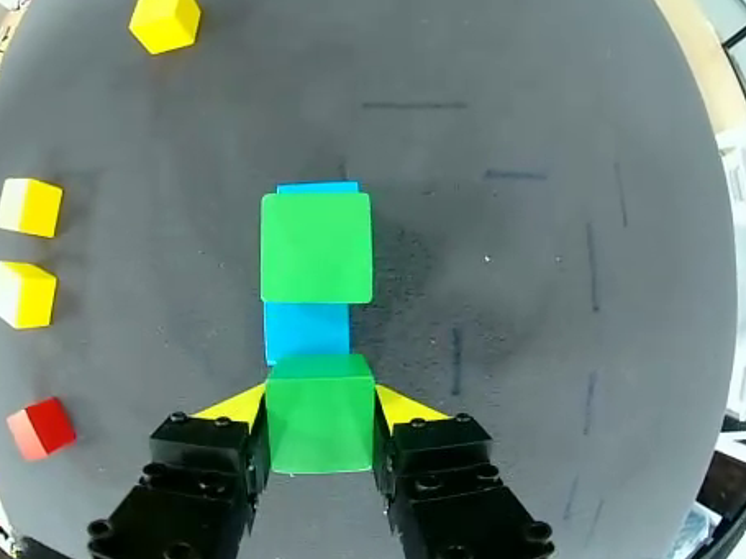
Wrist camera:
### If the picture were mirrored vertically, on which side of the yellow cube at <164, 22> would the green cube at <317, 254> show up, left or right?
right

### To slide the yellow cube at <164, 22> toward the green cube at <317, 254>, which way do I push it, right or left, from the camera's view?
right

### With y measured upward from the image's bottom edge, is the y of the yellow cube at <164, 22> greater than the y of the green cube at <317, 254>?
yes

